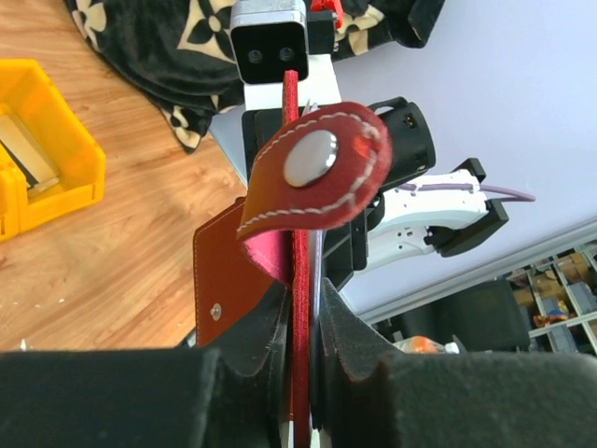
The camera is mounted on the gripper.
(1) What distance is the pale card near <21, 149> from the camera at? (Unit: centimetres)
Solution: Around 50.3 cm
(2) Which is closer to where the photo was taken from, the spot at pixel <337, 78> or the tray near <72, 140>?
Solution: The tray near <72, 140>
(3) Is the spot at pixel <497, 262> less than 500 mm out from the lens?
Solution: No
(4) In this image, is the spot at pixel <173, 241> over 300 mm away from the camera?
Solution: Yes
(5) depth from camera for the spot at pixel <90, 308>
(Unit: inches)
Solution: Around 19.2 in
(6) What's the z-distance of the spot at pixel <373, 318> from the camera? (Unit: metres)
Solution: Around 0.989 m
